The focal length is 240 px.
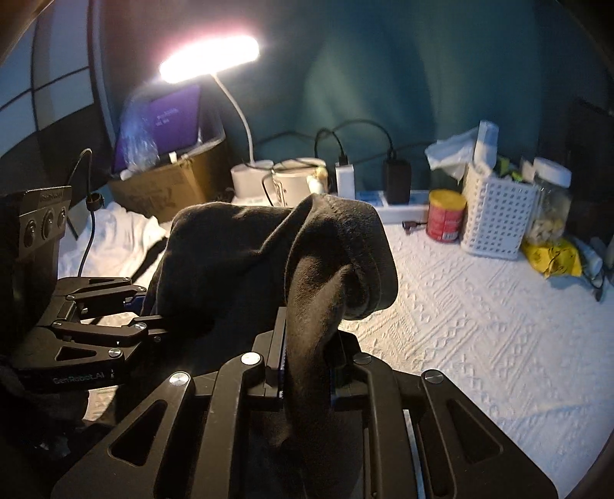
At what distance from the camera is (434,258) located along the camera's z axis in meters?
0.283

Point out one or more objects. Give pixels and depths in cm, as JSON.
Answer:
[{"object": "red can", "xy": [445, 220], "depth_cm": 28.6}, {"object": "cardboard box", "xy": [168, 184], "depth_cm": 40.1}, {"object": "white basket", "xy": [497, 214], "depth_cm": 22.6}, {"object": "lit desk lamp", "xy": [209, 57], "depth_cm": 23.6}]

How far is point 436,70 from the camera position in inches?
8.41

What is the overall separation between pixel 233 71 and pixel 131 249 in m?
0.377

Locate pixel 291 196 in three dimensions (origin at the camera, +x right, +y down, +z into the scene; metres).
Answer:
(-0.021, -0.092, 0.391)

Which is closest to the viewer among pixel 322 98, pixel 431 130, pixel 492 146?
pixel 492 146

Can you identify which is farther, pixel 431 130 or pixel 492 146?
pixel 431 130

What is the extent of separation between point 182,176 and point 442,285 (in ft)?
1.481

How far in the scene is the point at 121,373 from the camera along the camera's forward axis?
0.081 m

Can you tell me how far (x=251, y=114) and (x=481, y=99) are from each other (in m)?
0.394

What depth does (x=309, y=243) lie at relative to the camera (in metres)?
0.114

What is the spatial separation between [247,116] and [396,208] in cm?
32.4

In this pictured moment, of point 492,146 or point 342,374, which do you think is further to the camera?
point 492,146

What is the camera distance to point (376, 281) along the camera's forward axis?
10.0 centimetres

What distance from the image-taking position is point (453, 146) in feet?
0.854

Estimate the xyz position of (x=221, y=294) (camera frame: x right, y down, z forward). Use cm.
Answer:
(-5.0, 2.6, 13.6)

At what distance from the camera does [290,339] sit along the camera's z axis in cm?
9.1

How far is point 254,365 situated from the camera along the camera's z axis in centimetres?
7.5
